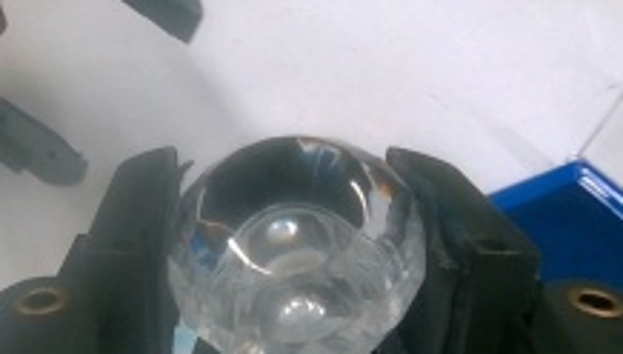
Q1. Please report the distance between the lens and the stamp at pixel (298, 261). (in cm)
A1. 8.4

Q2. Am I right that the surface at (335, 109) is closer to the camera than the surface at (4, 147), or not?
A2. no

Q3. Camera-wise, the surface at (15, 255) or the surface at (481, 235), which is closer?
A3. surface at (481, 235)

